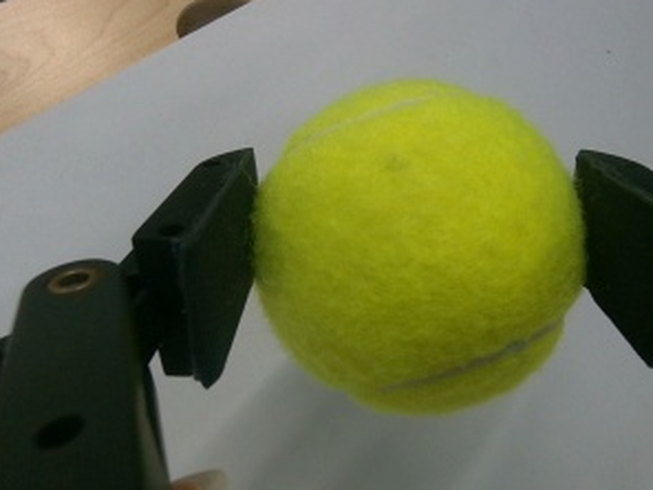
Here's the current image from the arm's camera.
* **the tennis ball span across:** 0.07 meters.
